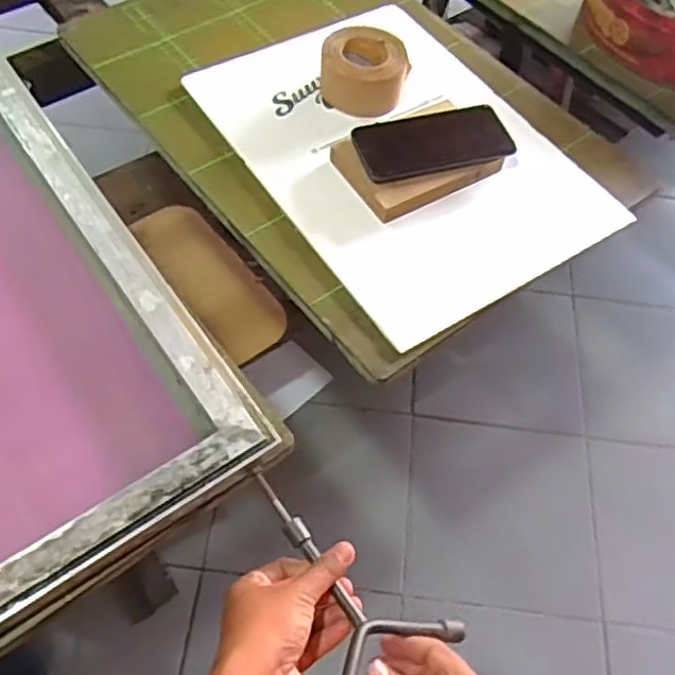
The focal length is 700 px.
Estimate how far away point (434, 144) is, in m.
0.706
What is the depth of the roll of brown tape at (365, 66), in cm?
76.1
